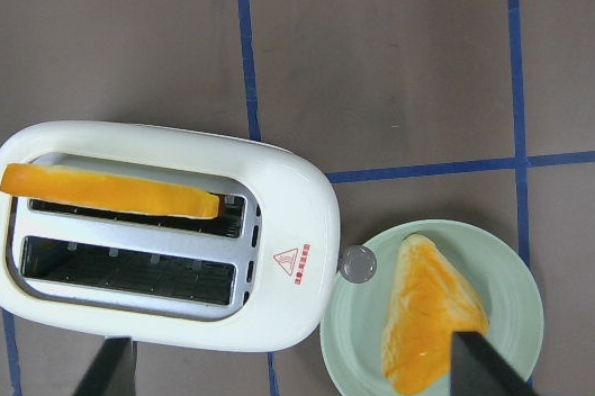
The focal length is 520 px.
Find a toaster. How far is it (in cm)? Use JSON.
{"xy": [239, 280], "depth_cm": 31.9}
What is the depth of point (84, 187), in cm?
23.7
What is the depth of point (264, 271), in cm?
31.6
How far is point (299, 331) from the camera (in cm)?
31.9
